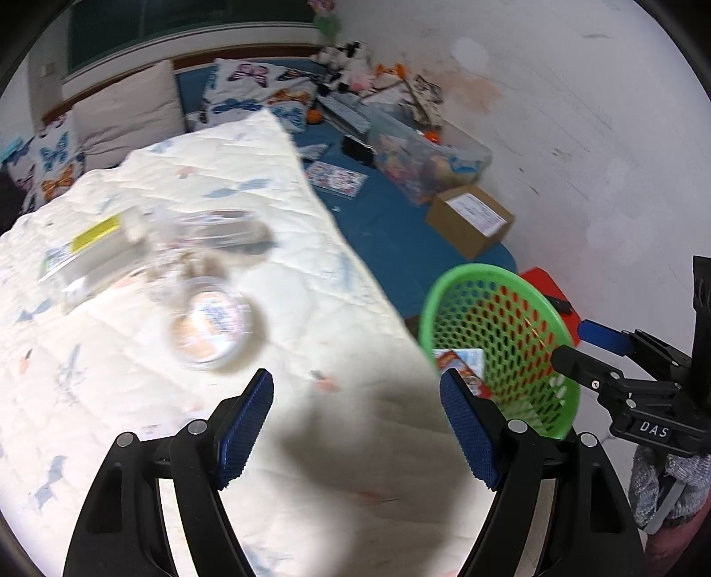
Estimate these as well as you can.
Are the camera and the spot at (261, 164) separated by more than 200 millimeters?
Yes
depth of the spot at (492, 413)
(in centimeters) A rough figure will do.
8
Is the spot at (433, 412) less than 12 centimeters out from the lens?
No
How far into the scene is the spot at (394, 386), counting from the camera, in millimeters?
206
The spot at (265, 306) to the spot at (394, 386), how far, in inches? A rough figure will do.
5
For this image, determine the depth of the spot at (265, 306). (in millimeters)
223
